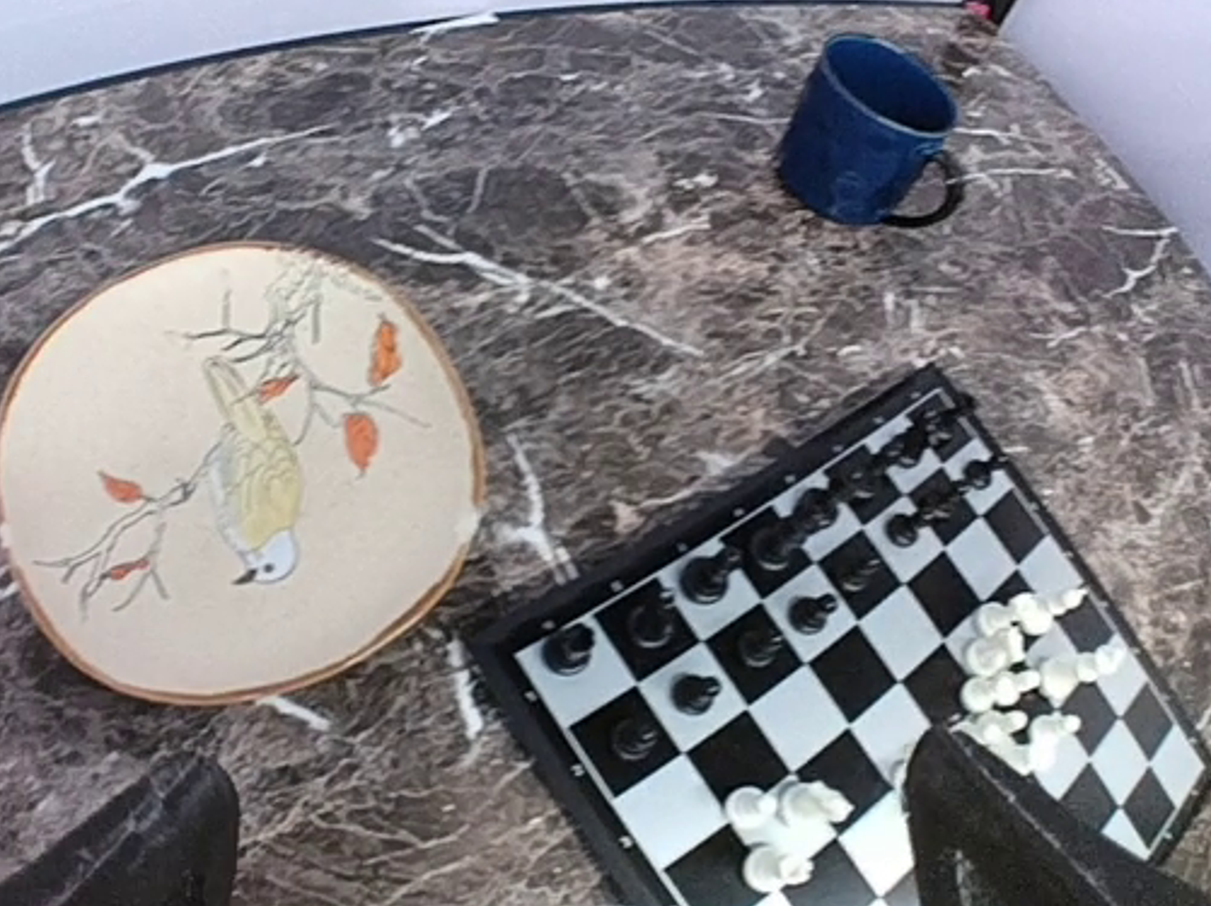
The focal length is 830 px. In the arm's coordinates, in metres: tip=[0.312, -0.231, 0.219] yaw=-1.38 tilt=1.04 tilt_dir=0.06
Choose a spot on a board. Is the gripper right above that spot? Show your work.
Board: pixel (847, 694)
Where the gripper would land: (448, 842)
Error right in the image ≈ 0.155 m
Error up in the image ≈ 0.053 m
Image right, in the arm's axes = (cos(yaw), sin(yaw)) = (cos(-1.38), sin(-1.38)) = (0.190, -0.982)
Image up, in the arm's axes = (-sin(yaw), cos(yaw)) = (0.982, 0.190)
Move = error right * image right + error up * image up = 0.155 * (0.190, -0.982) + 0.053 * (0.982, 0.190) = (0.081, -0.142) m
Goal = tip + move = (0.312, -0.231) + (0.081, -0.142) = (0.393, -0.373) m
Length of the move = sqrt(0.081^2 + (-0.142)^2) = 0.163 m
Lined up (within 0.02 m)? 0.163 >= 0.02, so no
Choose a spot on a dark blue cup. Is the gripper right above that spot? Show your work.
Dark blue cup: pixel (873, 117)
Where the gripper would land: (448, 842)
Error right in the image ≈ 0.193 m
Error up in the image ≈ 0.323 m
Image right, in the arm's axes = (cos(yaw), sin(yaw)) = (cos(-1.38), sin(-1.38)) = (0.190, -0.982)
Image up, in the arm's axes = (-sin(yaw), cos(yaw)) = (0.982, 0.190)
Move = error right * image right + error up * image up = 0.193 * (0.190, -0.982) + 0.323 * (0.982, 0.190) = (0.354, -0.128) m
Goal = tip + move = (0.312, -0.231) + (0.354, -0.128) = (0.666, -0.359) m
Length of the move = sqrt(0.354^2 + (-0.128)^2) = 0.376 m
Lined up (within 0.02 m)? 0.376 >= 0.02, so no
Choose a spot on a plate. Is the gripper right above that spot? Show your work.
Plate: pixel (240, 453)
Where the gripper would land: (448, 842)
Error right in the image ≈ -0.092 m
Error up in the image ≈ 0.143 m
Image right, in the arm's axes = (cos(yaw), sin(yaw)) = (cos(-1.38), sin(-1.38)) = (0.190, -0.982)
Image up, in the arm's axes = (-sin(yaw), cos(yaw)) = (0.982, 0.190)
Move = error right * image right + error up * image up = -0.092 * (0.190, -0.982) + 0.143 * (0.982, 0.190) = (0.123, 0.118) m
Goal = tip + move = (0.312, -0.231) + (0.123, 0.118) = (0.435, -0.113) m
Length of the move = sqrt(0.123^2 + 0.118^2) = 0.170 m
Lined up (within 0.02 m)? 0.170 >= 0.02, so no
